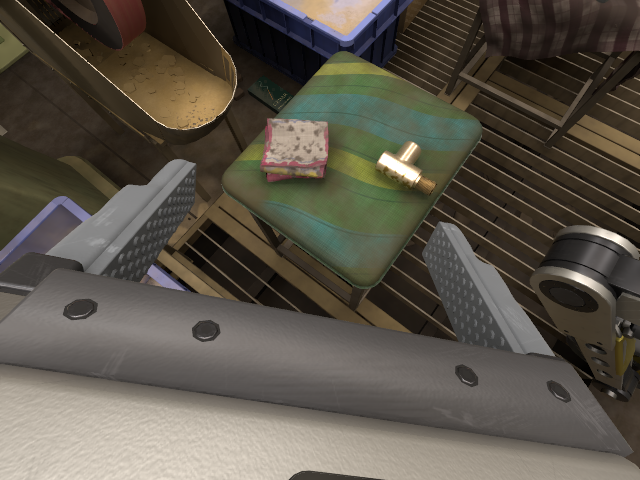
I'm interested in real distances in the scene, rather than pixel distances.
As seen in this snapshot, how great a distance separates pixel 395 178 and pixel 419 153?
2.10 inches

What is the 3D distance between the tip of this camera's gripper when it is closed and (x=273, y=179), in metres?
0.346

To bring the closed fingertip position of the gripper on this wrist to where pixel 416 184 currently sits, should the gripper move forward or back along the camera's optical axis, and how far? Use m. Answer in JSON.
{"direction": "forward", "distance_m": 0.306}

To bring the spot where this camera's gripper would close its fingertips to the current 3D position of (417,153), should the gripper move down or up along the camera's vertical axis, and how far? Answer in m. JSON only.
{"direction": "up", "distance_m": 0.111}

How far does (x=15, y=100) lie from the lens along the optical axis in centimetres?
114.0

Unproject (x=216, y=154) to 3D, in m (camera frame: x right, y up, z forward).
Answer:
(-0.322, 0.266, 1.021)

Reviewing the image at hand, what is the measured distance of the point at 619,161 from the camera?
3.096 ft

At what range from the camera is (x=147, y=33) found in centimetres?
78.5

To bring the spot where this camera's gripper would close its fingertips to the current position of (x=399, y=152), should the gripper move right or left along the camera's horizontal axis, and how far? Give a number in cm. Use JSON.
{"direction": "right", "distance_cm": 11.4}

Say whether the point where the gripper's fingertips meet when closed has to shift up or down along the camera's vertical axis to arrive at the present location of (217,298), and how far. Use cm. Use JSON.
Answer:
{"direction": "down", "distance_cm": 2.4}

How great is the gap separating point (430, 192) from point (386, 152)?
84 millimetres

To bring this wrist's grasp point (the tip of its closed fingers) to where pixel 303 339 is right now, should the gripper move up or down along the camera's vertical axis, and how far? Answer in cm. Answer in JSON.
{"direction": "down", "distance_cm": 3.2}

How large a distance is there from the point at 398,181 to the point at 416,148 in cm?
5.4

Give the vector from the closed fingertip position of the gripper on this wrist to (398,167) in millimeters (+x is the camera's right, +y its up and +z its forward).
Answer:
(110, 88, 305)

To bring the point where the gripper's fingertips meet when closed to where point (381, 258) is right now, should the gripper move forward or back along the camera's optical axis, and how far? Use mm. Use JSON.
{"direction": "forward", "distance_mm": 298}

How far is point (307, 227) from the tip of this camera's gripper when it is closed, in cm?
31.8

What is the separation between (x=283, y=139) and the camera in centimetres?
48.3

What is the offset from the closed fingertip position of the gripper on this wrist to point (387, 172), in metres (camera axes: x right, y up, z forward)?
(0.097, 0.083, 0.315)

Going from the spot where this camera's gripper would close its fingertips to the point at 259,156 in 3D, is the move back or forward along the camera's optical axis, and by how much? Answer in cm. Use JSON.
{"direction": "forward", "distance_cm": 36.0}

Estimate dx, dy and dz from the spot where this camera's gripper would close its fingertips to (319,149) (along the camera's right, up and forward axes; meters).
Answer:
(0.000, 0.118, 0.323)
